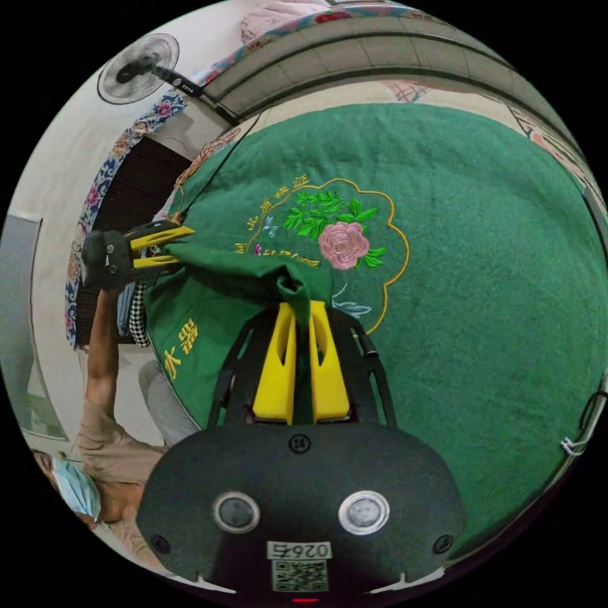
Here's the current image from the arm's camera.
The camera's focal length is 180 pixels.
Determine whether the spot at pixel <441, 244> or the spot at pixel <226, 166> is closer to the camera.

spot at pixel <441, 244>

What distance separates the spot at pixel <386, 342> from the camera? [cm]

16.7

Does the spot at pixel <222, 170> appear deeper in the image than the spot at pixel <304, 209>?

yes

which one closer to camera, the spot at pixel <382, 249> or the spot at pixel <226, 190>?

spot at pixel <382, 249>

